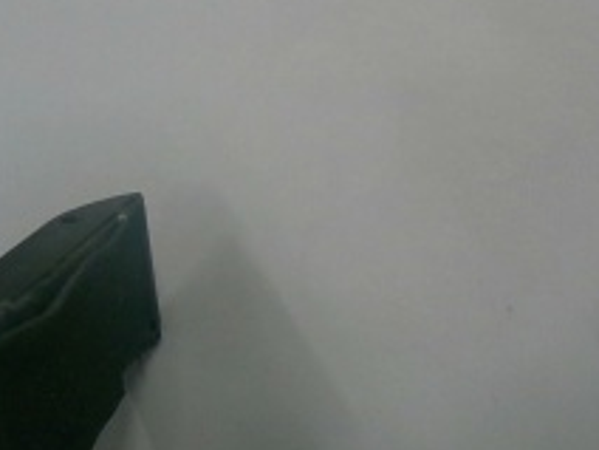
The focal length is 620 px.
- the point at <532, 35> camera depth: 119 millimeters
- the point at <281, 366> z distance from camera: 103 millimeters
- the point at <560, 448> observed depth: 93 millimeters
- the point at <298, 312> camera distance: 106 millimeters
